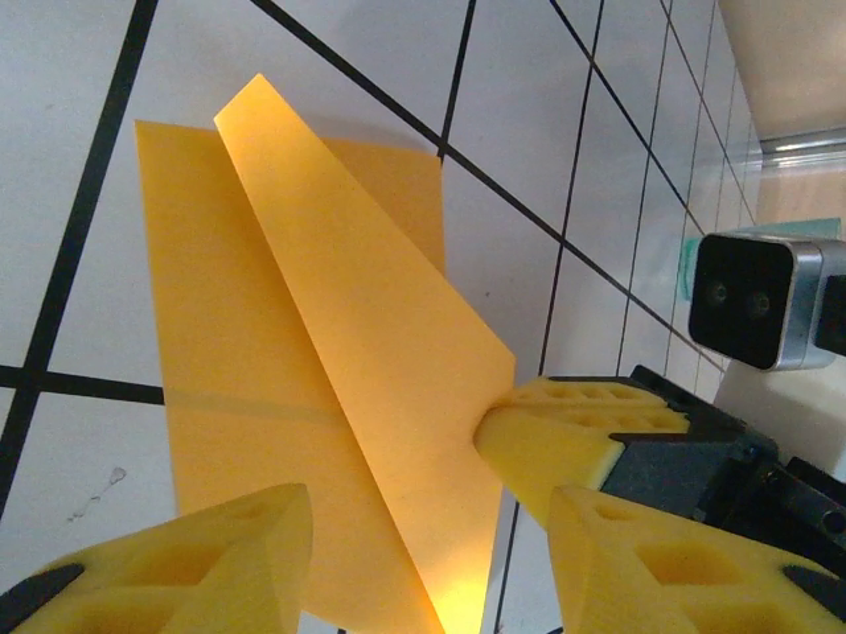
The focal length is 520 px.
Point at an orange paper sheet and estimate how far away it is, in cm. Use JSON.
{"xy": [415, 366], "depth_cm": 15.0}
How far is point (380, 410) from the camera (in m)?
0.151
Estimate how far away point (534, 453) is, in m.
0.150
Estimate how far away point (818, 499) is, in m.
0.147
